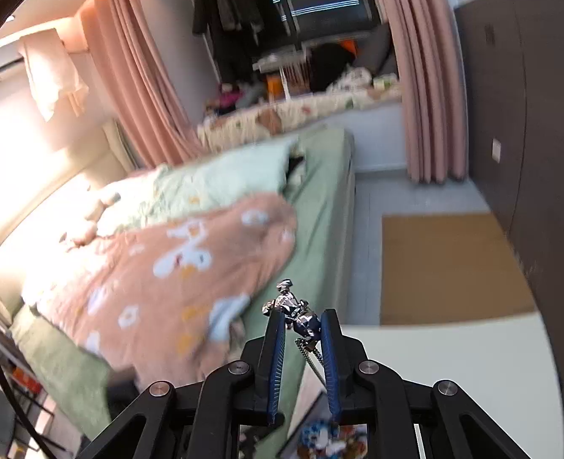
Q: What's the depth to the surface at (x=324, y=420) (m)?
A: 0.276 metres
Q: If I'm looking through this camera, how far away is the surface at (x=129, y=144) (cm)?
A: 204.5 centimetres
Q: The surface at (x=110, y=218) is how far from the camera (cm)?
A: 116.0 centimetres
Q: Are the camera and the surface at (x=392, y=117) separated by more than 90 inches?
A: no
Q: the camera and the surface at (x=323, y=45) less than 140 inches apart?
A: yes
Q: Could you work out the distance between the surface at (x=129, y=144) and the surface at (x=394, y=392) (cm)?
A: 261.2 centimetres
